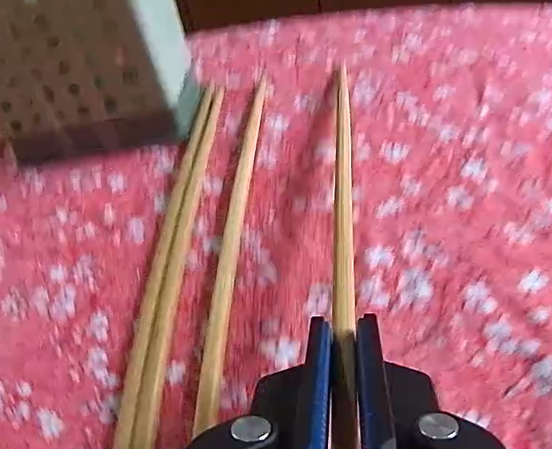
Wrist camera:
The z-distance from the camera to the surface at (423, 142) is 9.0 inches.
In the real scene, the surface at (362, 239) and the surface at (58, 276) are separated by 5.5 inches, point to point.
From the viewpoint of this photo, the surface at (458, 384) is 5.6 inches away.
The segment joining the surface at (316, 34) and the surface at (248, 442) has a length of 12.1 inches.
The camera sees the surface at (362, 239) at a depth of 7.7 inches.
The vector from the surface at (423, 142) to the surface at (24, 349) has a length of 8.2 inches.
Along the camera's viewing axis, the surface at (58, 276) is 8.5 inches out.
